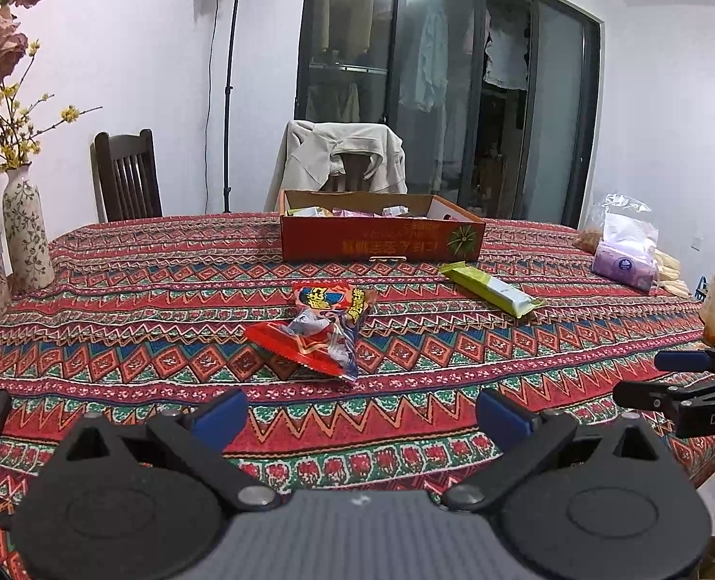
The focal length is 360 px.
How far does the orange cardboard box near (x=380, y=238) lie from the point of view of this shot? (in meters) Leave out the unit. 0.528
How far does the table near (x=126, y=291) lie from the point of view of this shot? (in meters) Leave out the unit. 0.400
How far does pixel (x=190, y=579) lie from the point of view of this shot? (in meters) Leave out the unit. 0.034
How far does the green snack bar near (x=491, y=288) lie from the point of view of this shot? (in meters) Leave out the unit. 0.428
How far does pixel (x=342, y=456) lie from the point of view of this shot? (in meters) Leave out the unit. 0.215
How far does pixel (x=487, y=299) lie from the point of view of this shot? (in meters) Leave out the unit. 0.436
